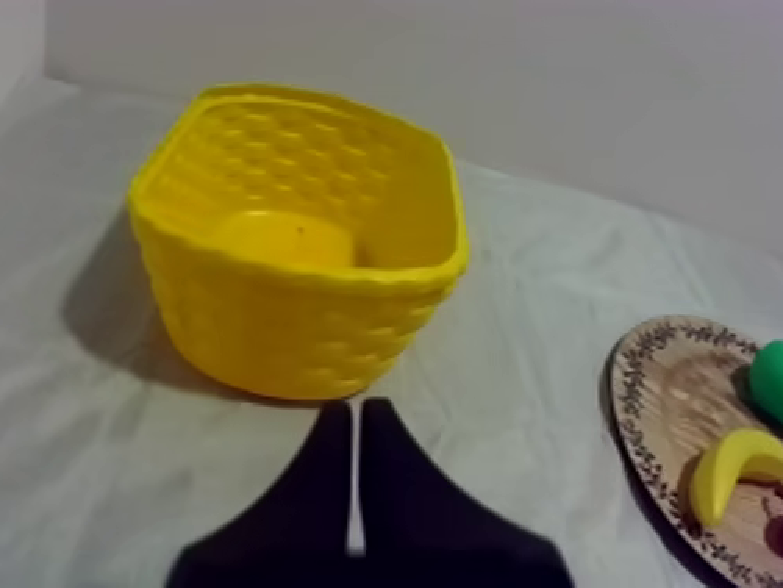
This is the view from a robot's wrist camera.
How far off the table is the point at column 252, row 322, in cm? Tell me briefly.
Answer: It's 7.0 centimetres up.
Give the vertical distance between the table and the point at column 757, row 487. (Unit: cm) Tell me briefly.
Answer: It's 0.0 centimetres up.
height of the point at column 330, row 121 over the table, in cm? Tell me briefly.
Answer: Its height is 9.3 centimetres.
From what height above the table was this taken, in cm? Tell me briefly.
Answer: It's 28.1 centimetres up.
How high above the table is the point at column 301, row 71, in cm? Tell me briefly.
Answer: Its height is 6.2 centimetres.
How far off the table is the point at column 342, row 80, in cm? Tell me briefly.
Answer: Its height is 6.3 centimetres.
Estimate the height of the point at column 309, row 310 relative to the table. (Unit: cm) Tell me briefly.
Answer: Its height is 8.6 centimetres.
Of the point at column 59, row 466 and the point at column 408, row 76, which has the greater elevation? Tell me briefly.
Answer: It's the point at column 408, row 76.
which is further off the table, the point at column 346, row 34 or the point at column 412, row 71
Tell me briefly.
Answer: The point at column 346, row 34 is higher.
